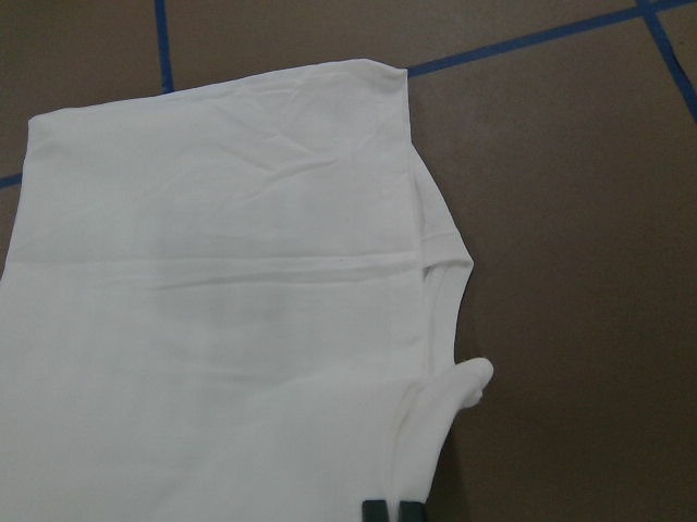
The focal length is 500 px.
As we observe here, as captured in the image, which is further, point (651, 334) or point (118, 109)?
point (118, 109)

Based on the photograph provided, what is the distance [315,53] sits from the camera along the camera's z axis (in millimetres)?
429

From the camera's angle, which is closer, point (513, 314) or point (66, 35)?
point (513, 314)

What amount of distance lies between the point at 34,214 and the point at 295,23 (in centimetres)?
27.6

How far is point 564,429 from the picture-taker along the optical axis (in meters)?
0.31

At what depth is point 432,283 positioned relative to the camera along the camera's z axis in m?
0.35

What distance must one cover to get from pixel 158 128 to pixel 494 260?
0.972 ft

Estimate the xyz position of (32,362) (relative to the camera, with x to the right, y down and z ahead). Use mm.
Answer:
(-238, 78, 376)

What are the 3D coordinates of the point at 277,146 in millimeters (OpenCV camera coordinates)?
(-58, -91, 402)

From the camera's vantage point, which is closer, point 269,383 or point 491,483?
point 491,483

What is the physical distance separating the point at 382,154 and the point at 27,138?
0.32 metres

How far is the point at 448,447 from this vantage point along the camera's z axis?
1.032 feet

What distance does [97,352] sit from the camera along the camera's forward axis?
0.37 m

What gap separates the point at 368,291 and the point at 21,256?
0.29 metres

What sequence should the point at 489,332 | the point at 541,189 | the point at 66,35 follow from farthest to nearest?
the point at 66,35, the point at 541,189, the point at 489,332

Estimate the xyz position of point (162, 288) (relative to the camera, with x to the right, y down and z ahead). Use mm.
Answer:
(-140, 22, 378)

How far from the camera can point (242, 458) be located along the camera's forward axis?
326mm

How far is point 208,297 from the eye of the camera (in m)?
0.37

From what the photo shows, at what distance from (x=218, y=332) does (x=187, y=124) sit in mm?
183

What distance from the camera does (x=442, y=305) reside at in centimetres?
34.0

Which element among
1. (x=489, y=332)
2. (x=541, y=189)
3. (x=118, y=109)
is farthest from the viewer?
(x=118, y=109)

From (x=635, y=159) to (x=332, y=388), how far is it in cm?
26.5

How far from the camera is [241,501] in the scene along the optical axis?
0.31 metres
